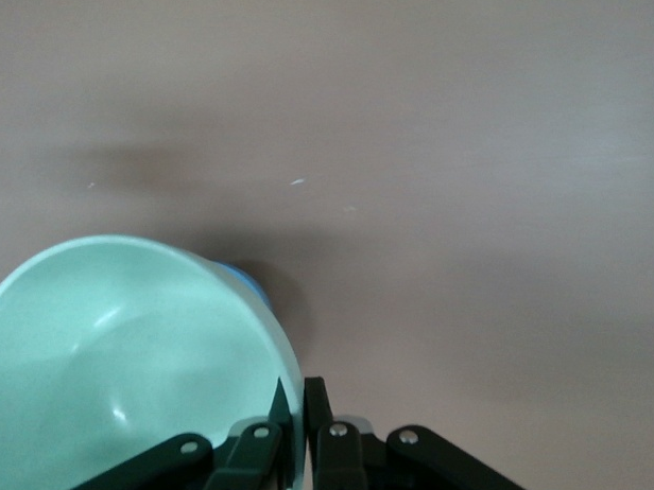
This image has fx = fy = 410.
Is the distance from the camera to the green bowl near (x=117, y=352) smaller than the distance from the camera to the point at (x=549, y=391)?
Yes.
